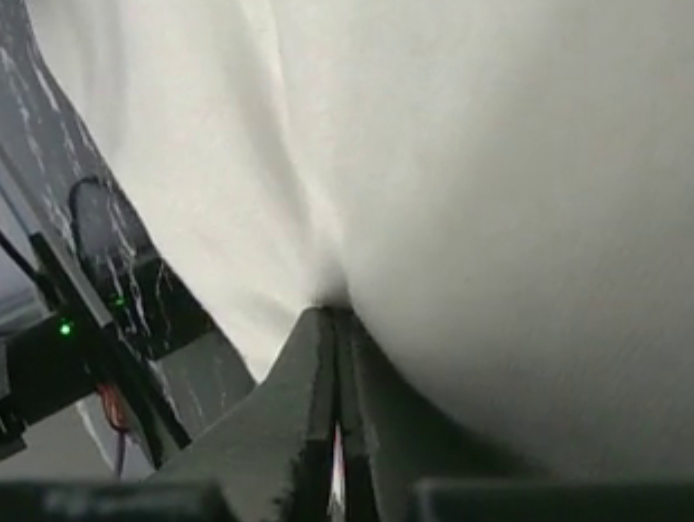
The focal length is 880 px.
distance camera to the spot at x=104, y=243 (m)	0.440
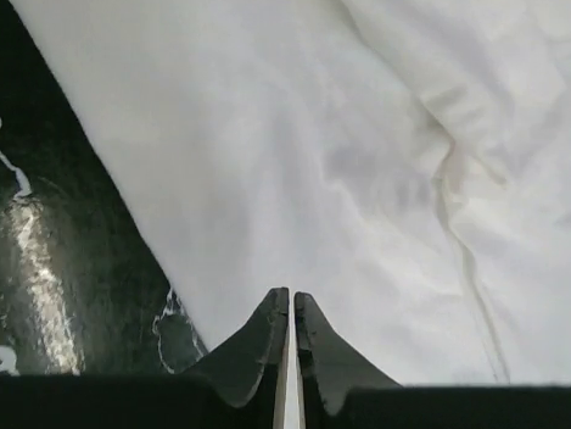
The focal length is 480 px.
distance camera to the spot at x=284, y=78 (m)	0.194
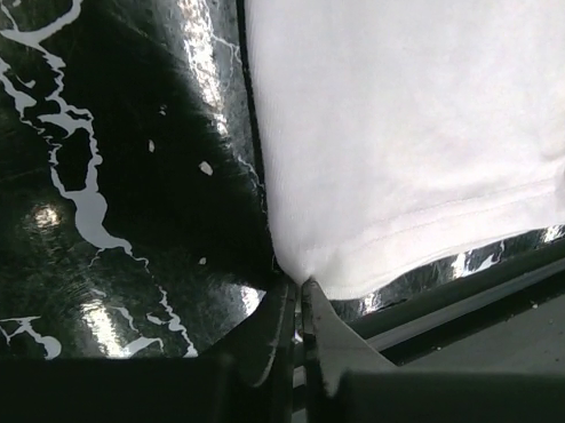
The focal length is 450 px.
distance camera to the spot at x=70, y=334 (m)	0.128
